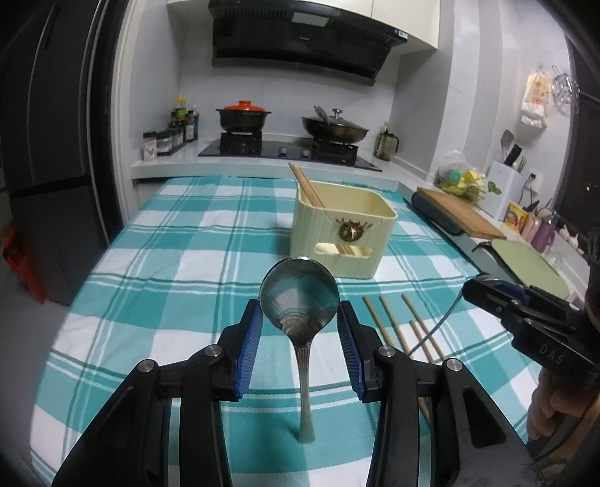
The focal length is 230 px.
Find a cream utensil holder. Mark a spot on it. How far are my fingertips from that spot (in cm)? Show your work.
Where the fingertips would meet: pixel (297, 308), depth ≈ 13.1 cm
Cream utensil holder: pixel (338, 240), depth ≈ 34.9 cm
Forward = object depth - fingertip depth = 34.9 - 13.1 = 21.8 cm
Right of the fingertips ≈ 6.1 cm
Down from the fingertips ≈ -4.7 cm
Straight-line distance = √(forward² + right² + down²) = √(21.8² + 6.1² + (-4.7)²) = 23.1 cm
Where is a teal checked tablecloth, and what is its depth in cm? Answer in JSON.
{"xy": [180, 262], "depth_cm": 36.1}
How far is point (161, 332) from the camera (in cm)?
24.5
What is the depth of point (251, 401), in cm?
20.0
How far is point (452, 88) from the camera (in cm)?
67.7
